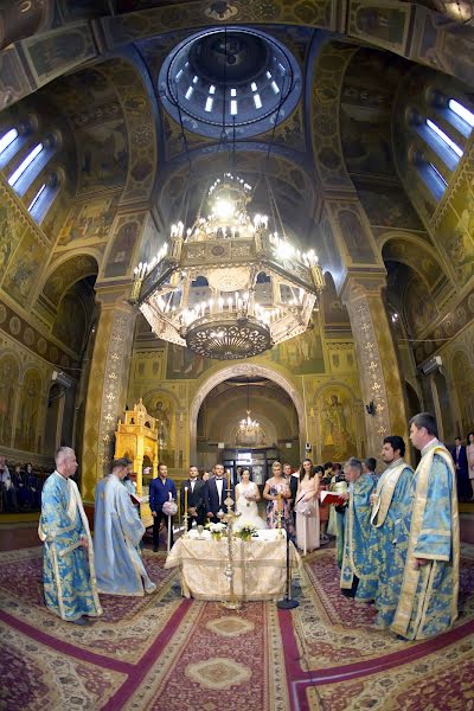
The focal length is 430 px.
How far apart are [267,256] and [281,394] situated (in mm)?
18801

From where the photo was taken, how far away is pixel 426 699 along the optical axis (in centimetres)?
243

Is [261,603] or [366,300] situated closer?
[261,603]

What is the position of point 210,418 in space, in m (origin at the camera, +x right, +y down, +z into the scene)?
(-1.56, 3.71, 25.19)

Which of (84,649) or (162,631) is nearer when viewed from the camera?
(84,649)

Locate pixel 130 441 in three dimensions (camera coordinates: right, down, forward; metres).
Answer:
(-2.91, 2.36, 11.80)

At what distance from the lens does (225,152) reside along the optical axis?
48.6ft

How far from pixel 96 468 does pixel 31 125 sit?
32.2ft

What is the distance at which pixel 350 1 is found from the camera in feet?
27.6

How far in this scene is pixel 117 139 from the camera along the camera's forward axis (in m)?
14.1

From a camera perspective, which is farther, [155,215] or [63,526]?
[155,215]

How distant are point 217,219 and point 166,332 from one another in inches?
106

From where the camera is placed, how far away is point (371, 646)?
136 inches

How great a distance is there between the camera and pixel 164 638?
3904 millimetres

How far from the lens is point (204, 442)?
24.1 meters

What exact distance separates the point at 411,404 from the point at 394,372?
605 cm

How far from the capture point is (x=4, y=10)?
6312 millimetres

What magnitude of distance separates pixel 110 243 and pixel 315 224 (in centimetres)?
669

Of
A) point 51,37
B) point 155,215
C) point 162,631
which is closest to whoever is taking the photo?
point 162,631

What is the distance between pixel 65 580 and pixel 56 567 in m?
0.16

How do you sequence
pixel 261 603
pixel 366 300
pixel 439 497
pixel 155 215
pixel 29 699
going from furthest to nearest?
pixel 155 215 > pixel 366 300 > pixel 261 603 > pixel 439 497 > pixel 29 699

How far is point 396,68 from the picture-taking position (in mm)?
12031

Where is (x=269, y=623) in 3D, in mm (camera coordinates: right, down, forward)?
(330, 2721, 4359)
